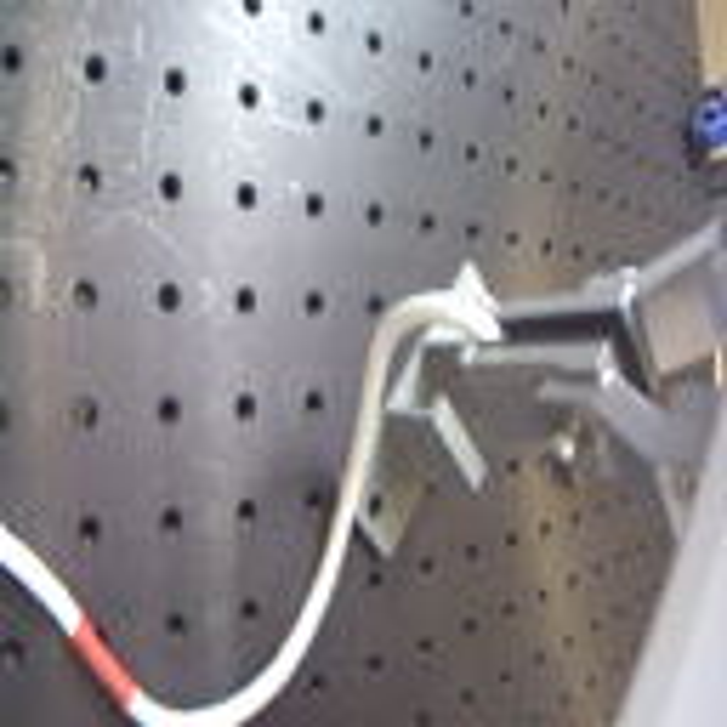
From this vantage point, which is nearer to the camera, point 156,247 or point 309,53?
point 156,247

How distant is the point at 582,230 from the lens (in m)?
0.28

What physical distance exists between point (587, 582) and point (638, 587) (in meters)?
0.06

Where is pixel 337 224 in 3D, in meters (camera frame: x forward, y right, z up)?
(0.199, -0.010, 0.036)

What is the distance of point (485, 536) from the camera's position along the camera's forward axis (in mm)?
244

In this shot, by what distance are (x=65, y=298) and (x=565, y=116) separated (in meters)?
0.23

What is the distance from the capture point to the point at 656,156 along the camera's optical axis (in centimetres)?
33.5

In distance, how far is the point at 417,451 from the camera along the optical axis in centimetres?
20.7

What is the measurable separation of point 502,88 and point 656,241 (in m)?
0.15

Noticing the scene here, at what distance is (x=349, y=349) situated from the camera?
0.20 metres

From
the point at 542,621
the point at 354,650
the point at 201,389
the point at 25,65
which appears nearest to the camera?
the point at 25,65

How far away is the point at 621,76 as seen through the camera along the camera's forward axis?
0.31 meters

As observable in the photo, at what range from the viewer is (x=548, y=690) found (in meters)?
0.28

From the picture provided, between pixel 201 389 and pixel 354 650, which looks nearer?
pixel 201 389

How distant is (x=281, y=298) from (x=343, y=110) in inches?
2.18

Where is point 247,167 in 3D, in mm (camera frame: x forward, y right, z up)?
(179, -38, 47)

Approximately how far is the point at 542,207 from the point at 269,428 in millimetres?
153

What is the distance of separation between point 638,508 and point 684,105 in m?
0.21

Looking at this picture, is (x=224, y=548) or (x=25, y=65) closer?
(x=25, y=65)

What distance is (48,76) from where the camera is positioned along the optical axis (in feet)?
0.47

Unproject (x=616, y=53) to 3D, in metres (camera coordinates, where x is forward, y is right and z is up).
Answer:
(0.308, 0.143, 0.137)

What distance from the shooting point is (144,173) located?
0.525 ft

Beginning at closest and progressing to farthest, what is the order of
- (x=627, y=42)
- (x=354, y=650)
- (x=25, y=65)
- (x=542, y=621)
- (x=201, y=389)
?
1. (x=25, y=65)
2. (x=201, y=389)
3. (x=354, y=650)
4. (x=542, y=621)
5. (x=627, y=42)
